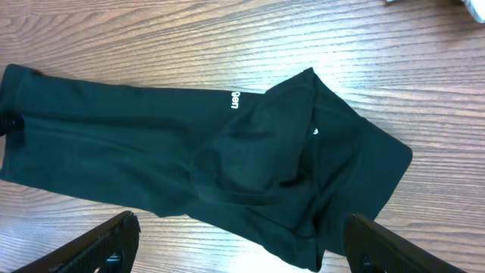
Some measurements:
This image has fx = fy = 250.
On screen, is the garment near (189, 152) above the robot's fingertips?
yes

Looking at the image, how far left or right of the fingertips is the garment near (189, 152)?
7.1 centimetres to the left

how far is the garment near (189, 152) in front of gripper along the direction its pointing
roughly 22.5 centimetres

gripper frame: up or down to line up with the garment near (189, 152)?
down

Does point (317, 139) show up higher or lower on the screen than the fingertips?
higher

